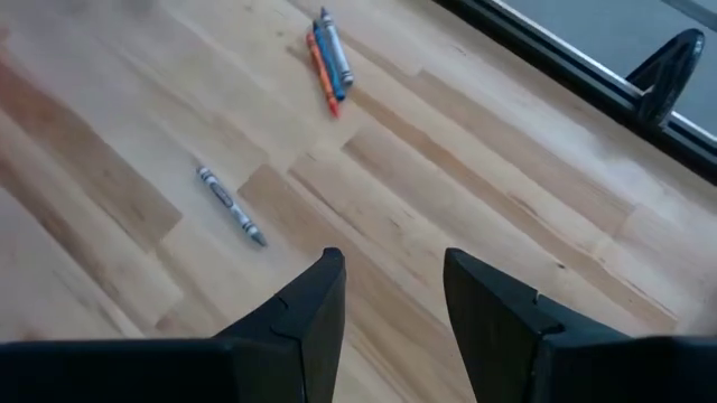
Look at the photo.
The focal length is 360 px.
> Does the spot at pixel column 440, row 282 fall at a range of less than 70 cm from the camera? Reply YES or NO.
YES
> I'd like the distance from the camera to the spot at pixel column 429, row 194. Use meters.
About 0.317 m
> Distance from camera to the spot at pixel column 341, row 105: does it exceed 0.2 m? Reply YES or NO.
YES
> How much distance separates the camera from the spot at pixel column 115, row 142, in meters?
About 0.333 m
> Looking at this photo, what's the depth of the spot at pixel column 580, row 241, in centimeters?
About 30.5 cm
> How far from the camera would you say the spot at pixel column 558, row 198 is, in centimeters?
About 31.5 cm
